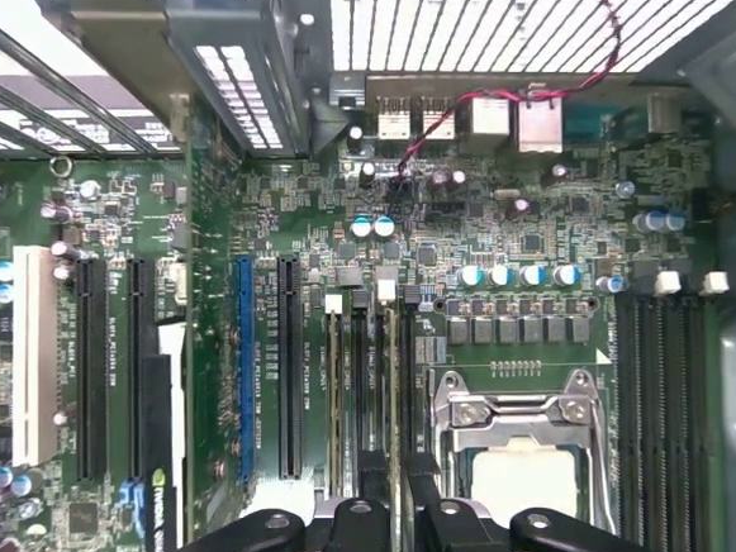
pixel (452, 71) vs pixel (272, 393), which is further away -> Pixel (272, 393)
How far would I have to move to get from pixel (267, 518) to pixel (452, 71) in a straight line? -> 6.1 in
Need to know if pixel (381, 101) is further from the camera than pixel (267, 518). -> Yes
If I'm looking through this camera, how far away is pixel (498, 246)? -> 8.5 in
Depth to pixel (48, 251), please. -> 7.8 in
Let me know the depth of pixel (62, 484). -> 8.0 in
I'd like to know the distance between pixel (272, 393) and pixel (381, 101). -> 5.0 in
